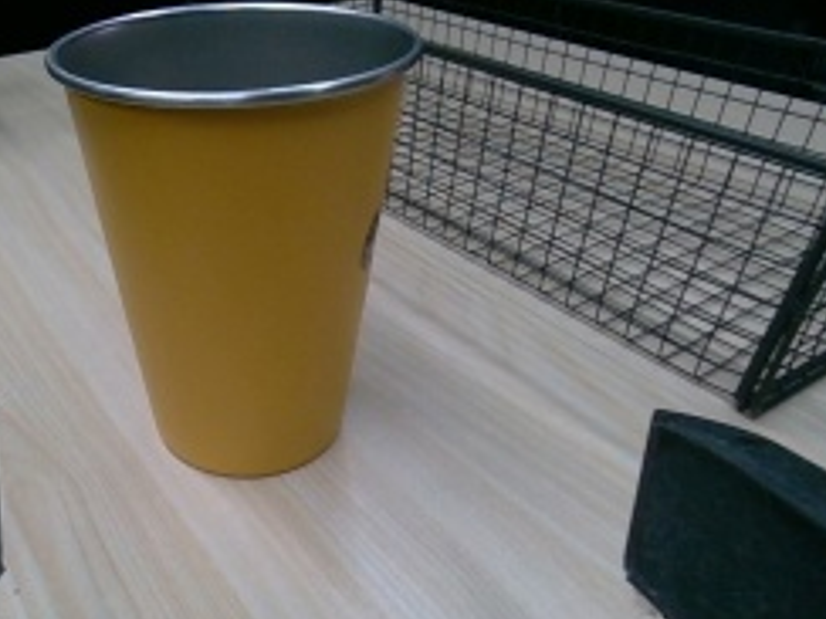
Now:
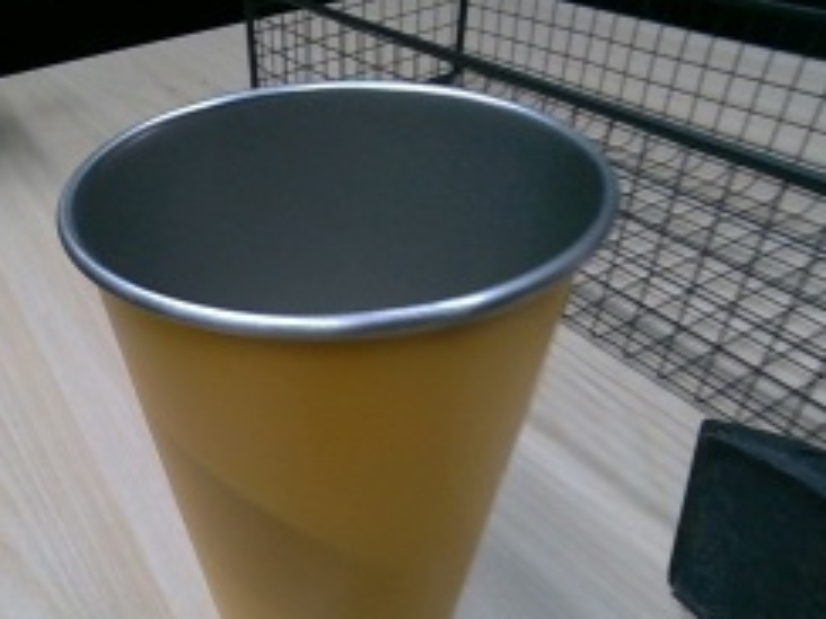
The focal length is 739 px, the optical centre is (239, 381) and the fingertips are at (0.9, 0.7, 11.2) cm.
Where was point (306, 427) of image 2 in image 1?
[219, 189]
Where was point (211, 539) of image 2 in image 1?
[151, 323]
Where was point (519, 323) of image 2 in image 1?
[359, 114]
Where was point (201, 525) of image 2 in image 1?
[144, 311]
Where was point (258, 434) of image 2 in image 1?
[187, 199]
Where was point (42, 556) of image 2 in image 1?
[11, 399]
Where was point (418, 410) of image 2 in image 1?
[294, 176]
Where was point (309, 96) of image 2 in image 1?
[225, 13]
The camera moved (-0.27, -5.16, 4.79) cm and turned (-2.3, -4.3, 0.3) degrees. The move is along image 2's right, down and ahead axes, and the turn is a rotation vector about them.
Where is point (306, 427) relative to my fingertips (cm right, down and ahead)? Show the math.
In image 1: (219, 189)
Lens distortion: small
Corrected for the turn = (219, 189) rotated by (2.3, 4.3, -0.3) degrees = (273, 157)
Parallax in y = 157 - 427 = -270 px
Pixels from centre = 157 - 381 = -224 px
Depth = (focal length · move down - pixels from centre · move ahead) / parallax = (739 · (-5.16) - (-224) · 4.79) / (-270) = (-3813.24 - (-1072.96)) / (-270) = -2740.28 / (-270) = 10.1 cm
Right of the camera = (x - centre x) · depth / focal length = (306 - 239) · 10.1 / 739 = 0.9 cm
Down from the camera = (y - centre y) · depth / focal length = (427 - 381) · 10.1 / 739 = 0.6 cm
Offset = (right, down, depth) - fingertips = (0.9, 0.6, 10.1) - (0.9, 0.7, 11.2) = (0.0, -0.1, -1.1) cm
Would closing now pinch that exact spot? yes
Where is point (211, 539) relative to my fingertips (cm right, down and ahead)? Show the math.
In image 1: (151, 323)
Lens distortion: small
Corrected for the turn = (151, 323) rotated by (2.3, 4.3, -0.3) degrees = (206, 294)
Parallax in y = 294 - 539 = -245 px
Pixels from centre = 294 - 381 = -87 px
Depth = (focal length · move down - pixels from centre · move ahead) / parallax = (739 · (-5.16) - (-87) · 4.79) / (-245) = (-3813.24 - (-416.73)) / (-245) = -3396.51 / (-245) = 13.9 cm
Right of the camera = (x - centre x) · depth / focal length = (211 - 239) · 13.9 / 739 = -0.5 cm
Down from the camera = (y - centre y) · depth / focal length = (539 - 381) · 13.9 / 739 = 3.0 cm
Offset = (right, down, depth) - fingertips = (-0.5, 3.0, 13.9) - (0.9, 0.7, 11.2) = (-1.4, 2.3, 2.7) cm
Would closing now pinch that exact spot? no
